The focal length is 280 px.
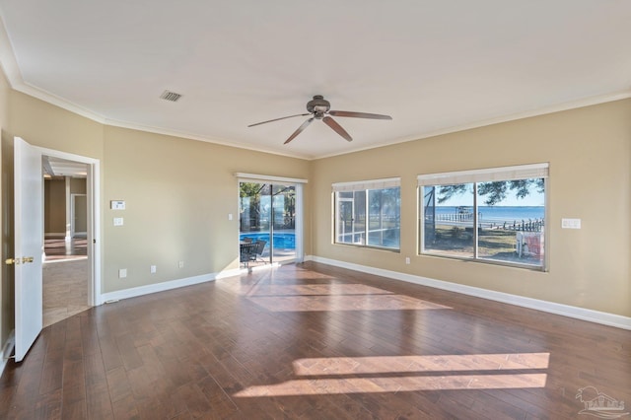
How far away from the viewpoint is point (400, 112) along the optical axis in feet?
13.0

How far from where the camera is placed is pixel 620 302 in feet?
11.0

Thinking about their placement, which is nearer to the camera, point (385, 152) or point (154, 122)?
point (154, 122)

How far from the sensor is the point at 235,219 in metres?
5.88

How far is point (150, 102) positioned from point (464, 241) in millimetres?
5226

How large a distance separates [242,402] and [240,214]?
4.37 metres

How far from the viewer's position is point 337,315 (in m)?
3.76

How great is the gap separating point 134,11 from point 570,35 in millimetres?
3278

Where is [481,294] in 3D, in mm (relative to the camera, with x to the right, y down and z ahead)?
(2670, 1355, 4453)

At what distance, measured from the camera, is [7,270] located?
113 inches

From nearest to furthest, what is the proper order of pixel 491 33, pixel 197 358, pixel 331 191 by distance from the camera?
pixel 491 33, pixel 197 358, pixel 331 191

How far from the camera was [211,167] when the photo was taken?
548 cm

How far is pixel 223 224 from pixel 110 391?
3670 mm

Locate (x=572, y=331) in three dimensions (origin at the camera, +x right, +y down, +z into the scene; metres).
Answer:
(3.01, 1.43, 3.25)

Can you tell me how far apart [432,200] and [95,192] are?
5526mm

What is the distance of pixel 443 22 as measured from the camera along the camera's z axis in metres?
2.04

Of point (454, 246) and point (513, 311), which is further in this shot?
point (454, 246)

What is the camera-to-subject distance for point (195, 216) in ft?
17.3

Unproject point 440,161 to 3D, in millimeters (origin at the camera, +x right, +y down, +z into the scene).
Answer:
(2215, -867, 4922)

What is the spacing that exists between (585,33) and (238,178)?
5.32m

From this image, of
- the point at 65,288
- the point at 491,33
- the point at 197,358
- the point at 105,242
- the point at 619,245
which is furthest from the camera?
the point at 65,288

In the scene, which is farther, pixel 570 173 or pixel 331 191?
pixel 331 191

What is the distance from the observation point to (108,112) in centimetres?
396
